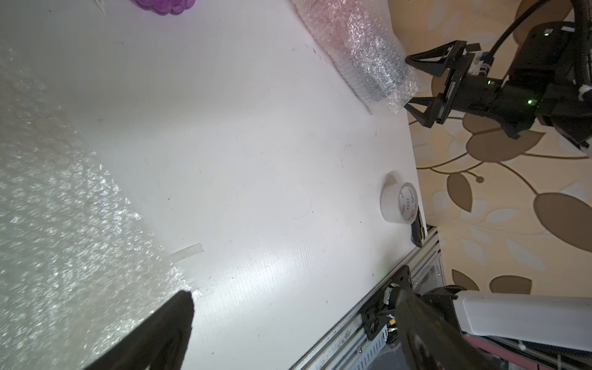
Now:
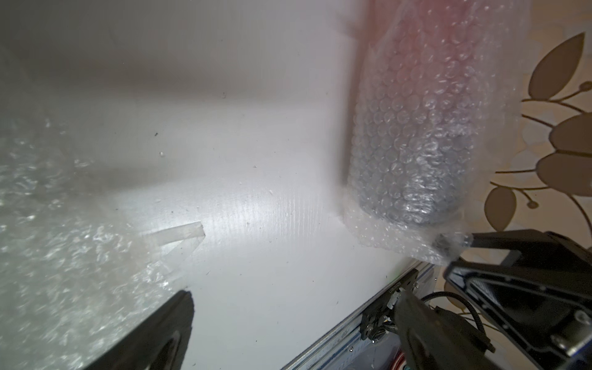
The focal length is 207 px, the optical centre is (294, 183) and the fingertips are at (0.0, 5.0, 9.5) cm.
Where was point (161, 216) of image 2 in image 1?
[176, 242]
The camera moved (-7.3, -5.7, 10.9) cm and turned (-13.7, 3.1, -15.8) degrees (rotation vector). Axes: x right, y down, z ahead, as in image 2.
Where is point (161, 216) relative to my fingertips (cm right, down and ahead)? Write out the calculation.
Same point in image 1: (176, 242)
Lens distortion: small, but non-square pixels can throw off triangulation
Estimated depth ≈ 13.9 cm
Right of the camera = (x − centre x) × depth ÷ focal length = (161 − 294) × 13.9 ÷ 207 = -8.9 cm
Down from the camera = (y − centre y) × depth ÷ focal length = (216 − 183) × 13.9 ÷ 207 = 2.2 cm
Offset = (right, down, depth) − fingertips = (-8.9, 2.2, 13.9) − (0.0, 5.0, 9.5) = (-8.9, -2.8, 4.4) cm
Between the fingers? no
